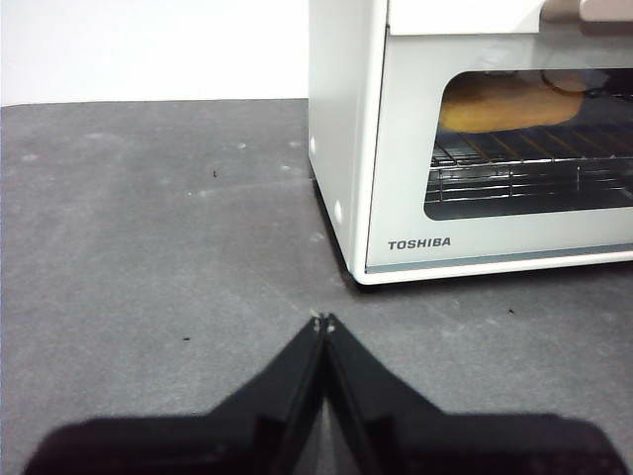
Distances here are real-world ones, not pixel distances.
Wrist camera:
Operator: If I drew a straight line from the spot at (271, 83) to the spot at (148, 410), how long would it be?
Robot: 0.570 m.
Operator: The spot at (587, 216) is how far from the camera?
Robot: 0.287 m.
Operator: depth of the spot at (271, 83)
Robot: 0.700 m.
